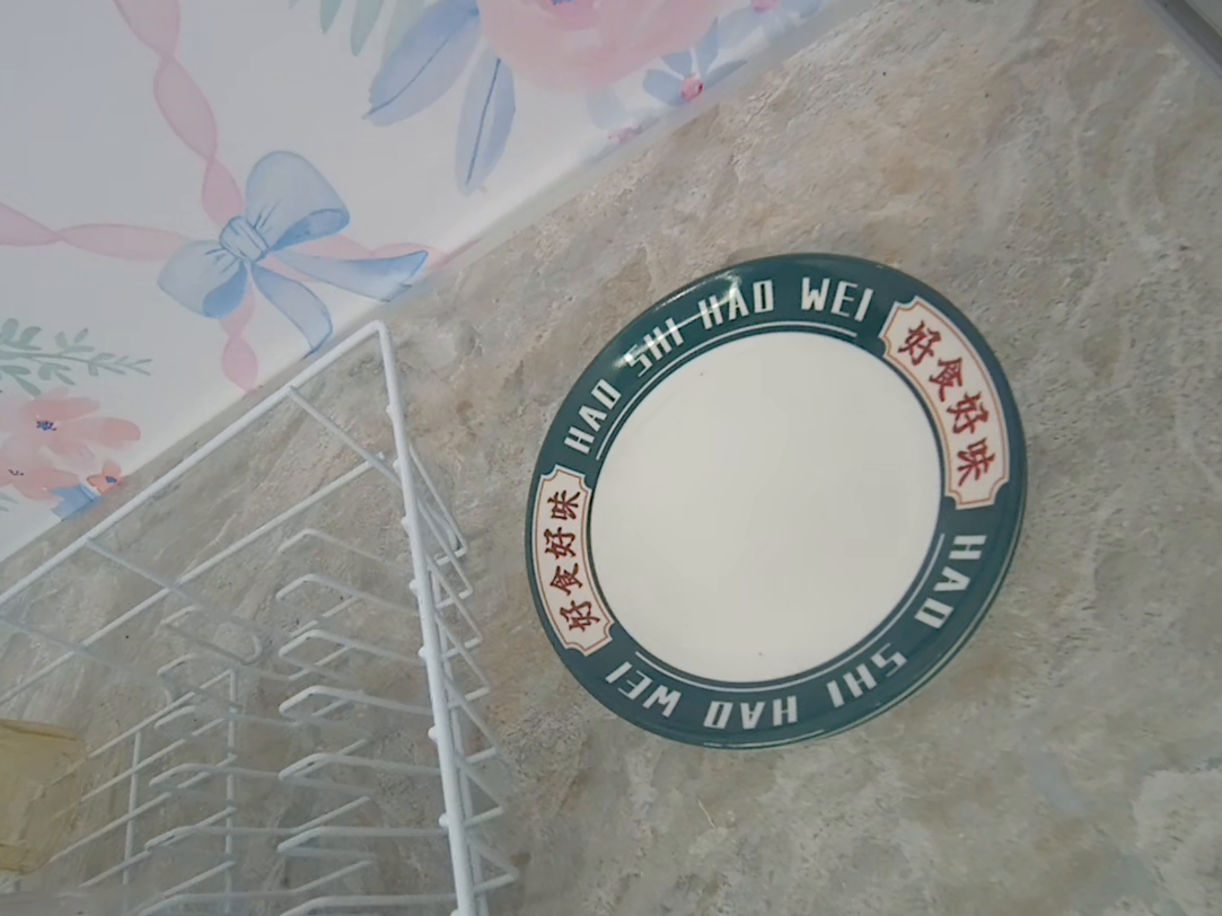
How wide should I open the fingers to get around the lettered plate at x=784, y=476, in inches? Just about 7.7 in.
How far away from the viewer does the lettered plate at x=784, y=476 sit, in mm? 321 mm from the camera.
